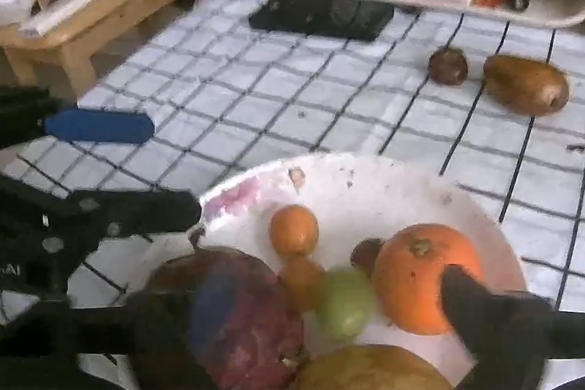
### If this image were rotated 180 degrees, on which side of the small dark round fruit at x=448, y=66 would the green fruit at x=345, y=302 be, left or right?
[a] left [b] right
[b]

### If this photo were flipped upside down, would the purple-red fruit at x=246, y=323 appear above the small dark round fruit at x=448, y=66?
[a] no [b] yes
[b]

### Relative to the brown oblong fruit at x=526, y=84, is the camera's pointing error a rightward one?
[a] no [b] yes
[a]

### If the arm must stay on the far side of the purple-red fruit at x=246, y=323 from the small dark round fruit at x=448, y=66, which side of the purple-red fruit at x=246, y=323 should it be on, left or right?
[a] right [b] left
[b]

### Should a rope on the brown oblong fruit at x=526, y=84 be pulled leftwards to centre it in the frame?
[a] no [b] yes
[b]

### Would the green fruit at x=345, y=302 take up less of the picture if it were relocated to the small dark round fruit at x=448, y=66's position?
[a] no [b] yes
[b]

